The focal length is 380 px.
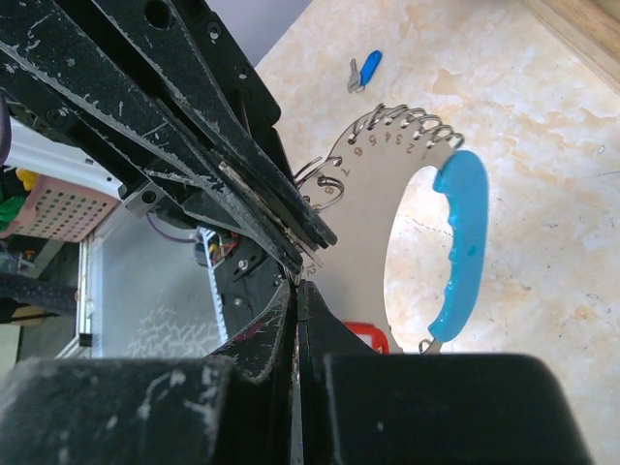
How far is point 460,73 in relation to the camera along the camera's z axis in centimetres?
39.3

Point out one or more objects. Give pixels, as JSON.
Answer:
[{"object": "keyring", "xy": [294, 275]}]

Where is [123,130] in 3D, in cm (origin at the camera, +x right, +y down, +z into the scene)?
(-5.2, -2.9, 10.5)

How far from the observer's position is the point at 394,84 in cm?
44.6

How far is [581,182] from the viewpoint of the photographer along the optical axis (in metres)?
0.295

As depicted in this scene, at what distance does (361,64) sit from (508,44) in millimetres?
182

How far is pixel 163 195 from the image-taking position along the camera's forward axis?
16.7cm

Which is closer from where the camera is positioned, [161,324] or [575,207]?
[575,207]

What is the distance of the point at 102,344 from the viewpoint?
2.455ft

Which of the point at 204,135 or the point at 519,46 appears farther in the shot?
the point at 519,46

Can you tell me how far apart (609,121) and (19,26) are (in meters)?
0.368

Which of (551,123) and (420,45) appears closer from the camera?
(551,123)

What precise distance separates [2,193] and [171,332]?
47.8 centimetres

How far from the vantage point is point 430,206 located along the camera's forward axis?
37.3 centimetres

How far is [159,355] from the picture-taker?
0.603m

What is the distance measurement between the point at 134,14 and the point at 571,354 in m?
0.324

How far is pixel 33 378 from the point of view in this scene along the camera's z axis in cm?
3.2

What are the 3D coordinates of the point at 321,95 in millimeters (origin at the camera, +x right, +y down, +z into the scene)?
(16, -196, 528)
